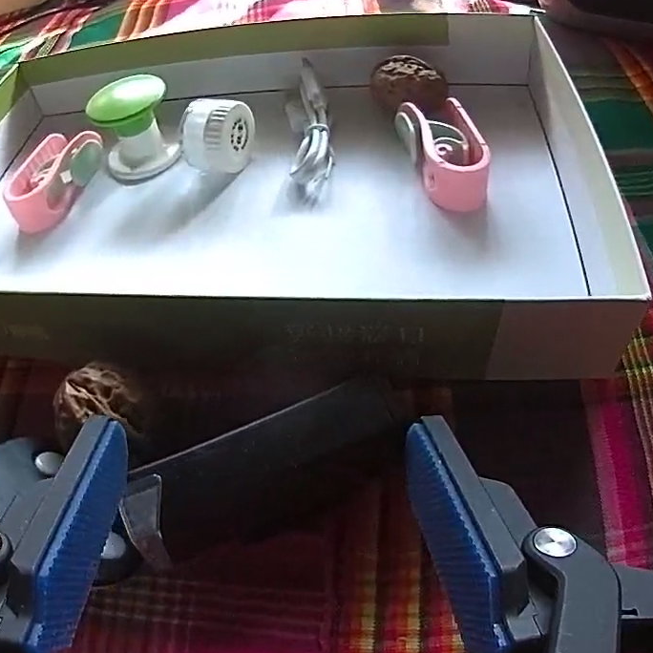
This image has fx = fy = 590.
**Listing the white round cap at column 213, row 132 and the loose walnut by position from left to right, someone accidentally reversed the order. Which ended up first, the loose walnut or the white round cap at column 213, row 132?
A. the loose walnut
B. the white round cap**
B

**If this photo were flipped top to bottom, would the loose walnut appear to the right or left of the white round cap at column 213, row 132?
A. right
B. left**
B

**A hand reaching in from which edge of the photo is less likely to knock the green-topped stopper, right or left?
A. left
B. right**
B

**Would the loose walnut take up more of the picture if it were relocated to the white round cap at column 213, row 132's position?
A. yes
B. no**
B

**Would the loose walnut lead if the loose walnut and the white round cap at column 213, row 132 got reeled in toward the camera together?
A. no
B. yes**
B

